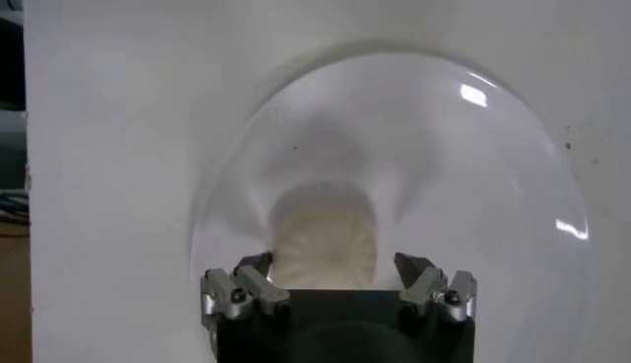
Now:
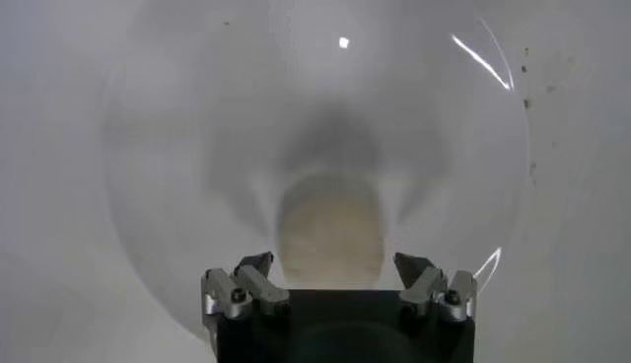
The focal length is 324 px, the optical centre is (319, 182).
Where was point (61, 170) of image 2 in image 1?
[152, 304]
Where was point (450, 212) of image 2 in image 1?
[517, 294]
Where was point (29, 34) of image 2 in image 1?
[115, 180]
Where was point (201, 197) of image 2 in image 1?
hidden
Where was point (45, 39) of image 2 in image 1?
[129, 183]
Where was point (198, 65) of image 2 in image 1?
[272, 189]
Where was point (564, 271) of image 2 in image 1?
out of view
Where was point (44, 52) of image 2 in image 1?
[129, 195]
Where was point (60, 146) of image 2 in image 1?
[150, 281]
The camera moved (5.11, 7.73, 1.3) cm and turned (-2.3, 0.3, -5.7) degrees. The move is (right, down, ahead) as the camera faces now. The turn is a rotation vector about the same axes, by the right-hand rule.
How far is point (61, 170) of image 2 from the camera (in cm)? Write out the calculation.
Match in image 1: (152, 304)
Lens distortion: small
Corrected for the turn = (152, 304) rotated by (2.3, -0.3, 5.7) degrees = (142, 273)
Shift in y = 273 - 170 = 103 px
Pixels from centre = 273 - 182 = 91 px
Depth = (focal length * move down - pixels from centre * move ahead) / shift = (324 * 7.73 - 91 * 1.3) / 103 = (2504.52 - 118.3) / 103 = 2386.22 / 103 = 23.2 cm
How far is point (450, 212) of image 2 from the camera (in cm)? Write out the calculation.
Match in image 1: (517, 294)
Lens distortion: small
Corrected for the turn = (517, 294) rotated by (2.3, -0.3, 5.7) degrees = (501, 298)
Shift in y = 298 - 212 = 86 px
Pixels from centre = 298 - 182 = 116 px
Depth = (focal length * move down - pixels from centre * move ahead) / shift = (324 * 7.73 - 116 * 1.3) / 86 = (2504.52 - 150.8) / 86 = 2353.72 / 86 = 27.4 cm
